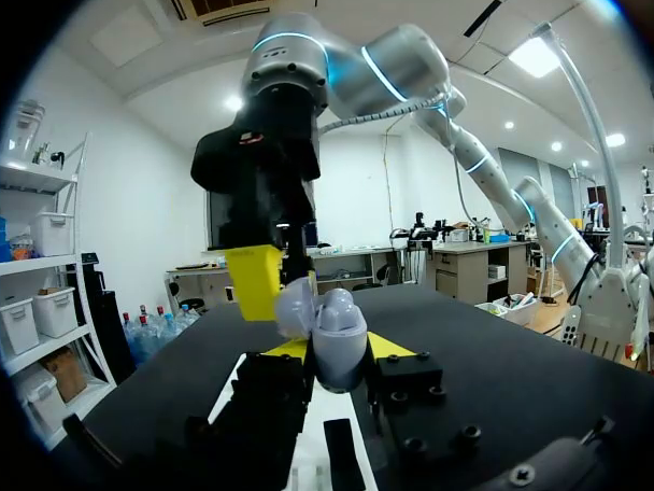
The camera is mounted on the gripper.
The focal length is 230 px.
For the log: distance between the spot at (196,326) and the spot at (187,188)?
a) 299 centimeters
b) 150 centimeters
a)
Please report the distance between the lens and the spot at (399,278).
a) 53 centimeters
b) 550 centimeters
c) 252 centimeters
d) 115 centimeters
c)
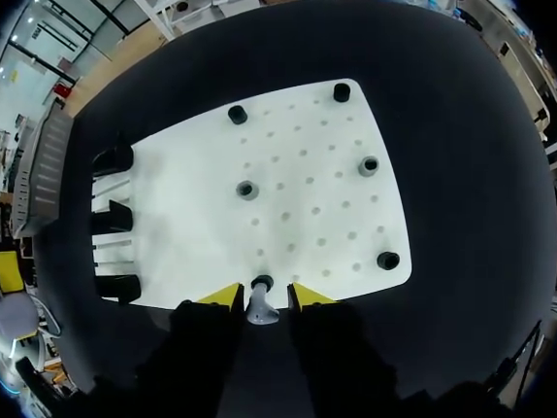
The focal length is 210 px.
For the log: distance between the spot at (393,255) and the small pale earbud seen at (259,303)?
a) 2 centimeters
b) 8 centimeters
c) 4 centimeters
b)
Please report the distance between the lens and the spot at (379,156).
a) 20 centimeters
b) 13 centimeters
b)
